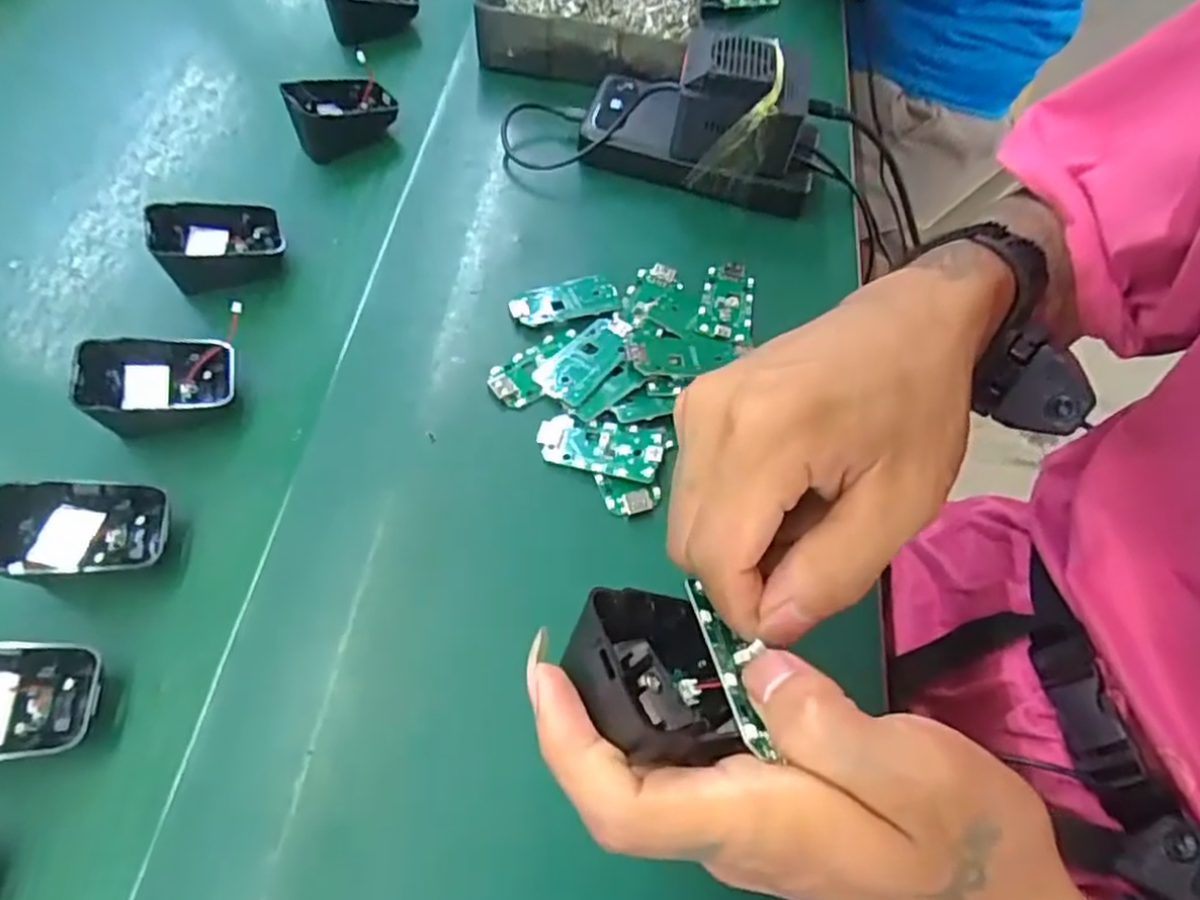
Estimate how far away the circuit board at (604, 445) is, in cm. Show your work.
Opposite edges: (536, 440), (664, 457)
Actual span ~ 6.8 cm
Apparent span = sqrt((664 - 536)**2 + (457 - 440)**2) = 129 px
Focal length ~ 720 px
Depth = focal length * actual span / apparent span = 720 * 6.8 / 129 = 38.0 cm
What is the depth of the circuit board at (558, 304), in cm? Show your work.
Opposite edges: (509, 313), (618, 290)
Actual span ~ 6.5 cm
Apparent span = sqrt((618 - 509)**2 + (313 - 290)**2) = 111 px
Depth = focal length * actual span / apparent span = 720 * 6.5 / 111 = 42.2 cm
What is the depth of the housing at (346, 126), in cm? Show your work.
Opposite edges: (287, 110), (399, 110)
Actual span ~ 7.5 cm
Apparent span = 399 - 287 = 112 px
Depth = focal length * actual span / apparent span = 720 * 7.5 / 112 = 48.2 cm
